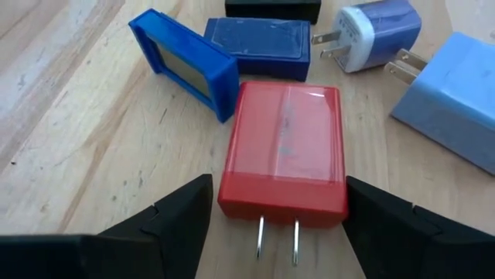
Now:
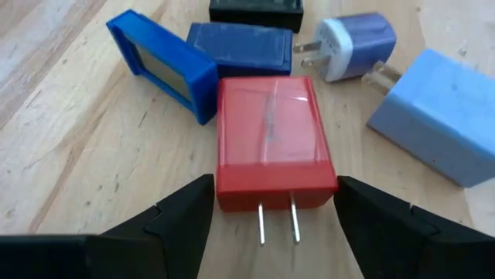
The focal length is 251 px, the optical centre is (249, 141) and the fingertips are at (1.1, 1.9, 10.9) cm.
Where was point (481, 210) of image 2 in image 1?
out of view
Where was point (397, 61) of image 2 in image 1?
[421, 47]
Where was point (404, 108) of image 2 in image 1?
[431, 97]
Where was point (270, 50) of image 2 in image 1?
[287, 43]
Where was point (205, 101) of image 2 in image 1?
[224, 98]
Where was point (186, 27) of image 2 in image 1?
[202, 23]
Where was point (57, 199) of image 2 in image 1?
[85, 194]
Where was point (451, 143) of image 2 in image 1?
[485, 131]
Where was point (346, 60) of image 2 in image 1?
[367, 49]
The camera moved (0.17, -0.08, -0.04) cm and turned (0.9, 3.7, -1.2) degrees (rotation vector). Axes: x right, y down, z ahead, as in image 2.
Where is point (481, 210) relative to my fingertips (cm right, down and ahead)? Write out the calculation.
In image 1: out of view, so can't triangulate
Depth ≈ 11.2 cm
Right of the camera = (x - centre x) × depth / focal length = (481 - 249) × 11.2 / 251 = 10.4 cm
Down from the camera = (y - centre y) × depth / focal length = (210 - 141) × 11.2 / 251 = 3.1 cm
From the fingertips = (right, down, depth) - fingertips = (10.4, 3.1, 11.2) - (1.1, 1.9, 10.9) = (9.3, 1.2, 0.3) cm
Between the fingers? no
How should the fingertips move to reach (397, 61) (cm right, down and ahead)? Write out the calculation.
In image 1: (421, 47)
Lens distortion: small
Without the rotation = (421, 47) rotated by (-0.9, -3.7, 1.2) degrees = (399, 58)
Disparity in y = 58 - 61 = -3 px, too small to triangulate
Depth ≈ 16.1 cm
Right of the camera = (x - centre x) × depth / focal length = (397 - 249) × 16.1 / 251 = 9.5 cm
Down from the camera = (y - centre y) × depth / focal length = (61 - 141) × 16.1 / 251 = -5.1 cm
From the fingertips = (right, down, depth) - fingertips = (9.5, -5.1, 16.1) - (1.1, 1.9, 10.9) = (8.4, -7.0, 5.2) cm
Between the fingers? no
